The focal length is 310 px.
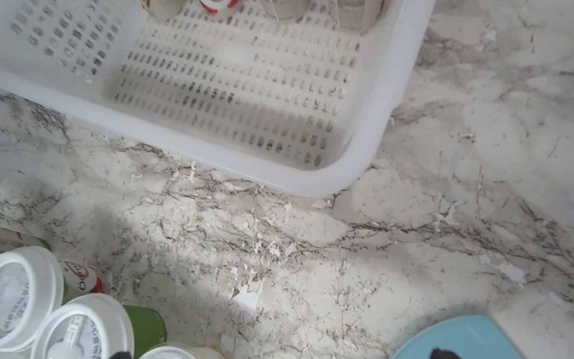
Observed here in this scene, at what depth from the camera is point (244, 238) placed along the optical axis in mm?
275

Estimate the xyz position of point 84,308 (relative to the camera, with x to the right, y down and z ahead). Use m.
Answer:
(-0.137, 0.081, 0.199)

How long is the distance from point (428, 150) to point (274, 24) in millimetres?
195

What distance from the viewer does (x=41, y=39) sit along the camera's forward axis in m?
0.281

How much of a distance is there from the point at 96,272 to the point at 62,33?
0.720 feet

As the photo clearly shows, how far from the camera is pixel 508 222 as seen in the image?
9.44 inches

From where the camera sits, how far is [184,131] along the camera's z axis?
12.18 inches

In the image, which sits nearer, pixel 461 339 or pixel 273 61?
pixel 461 339

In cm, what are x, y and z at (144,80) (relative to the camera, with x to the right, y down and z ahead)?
(-15.7, -10.2, 34.0)

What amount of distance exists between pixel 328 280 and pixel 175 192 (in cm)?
16.6

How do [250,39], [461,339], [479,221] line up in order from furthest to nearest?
[250,39]
[479,221]
[461,339]

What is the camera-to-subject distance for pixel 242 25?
1.109ft

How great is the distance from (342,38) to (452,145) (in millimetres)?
139

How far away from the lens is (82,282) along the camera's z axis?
0.255m

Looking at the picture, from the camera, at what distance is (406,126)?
27.6 cm

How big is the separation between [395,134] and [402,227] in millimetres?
76

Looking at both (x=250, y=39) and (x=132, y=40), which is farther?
(x=132, y=40)

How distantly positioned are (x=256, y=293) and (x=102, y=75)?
0.284m

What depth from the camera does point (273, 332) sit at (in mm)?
247

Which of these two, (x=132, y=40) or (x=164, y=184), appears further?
(x=132, y=40)

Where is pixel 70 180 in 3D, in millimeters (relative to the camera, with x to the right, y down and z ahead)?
(-238, 1, 330)

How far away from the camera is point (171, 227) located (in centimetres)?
29.1

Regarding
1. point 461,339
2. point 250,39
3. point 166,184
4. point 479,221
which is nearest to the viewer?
point 461,339
